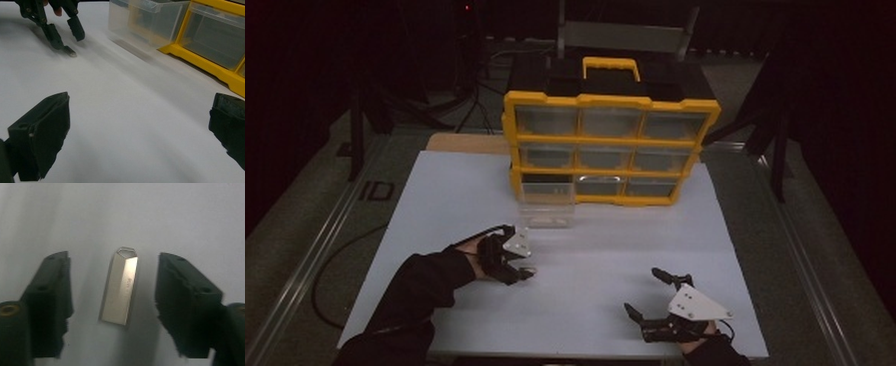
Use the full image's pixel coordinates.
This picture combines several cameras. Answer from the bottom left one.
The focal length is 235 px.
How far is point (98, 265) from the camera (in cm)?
12.3
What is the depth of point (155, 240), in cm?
12.4
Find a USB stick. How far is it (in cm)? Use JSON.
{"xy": [120, 285], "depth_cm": 11.9}
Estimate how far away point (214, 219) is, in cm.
12.4
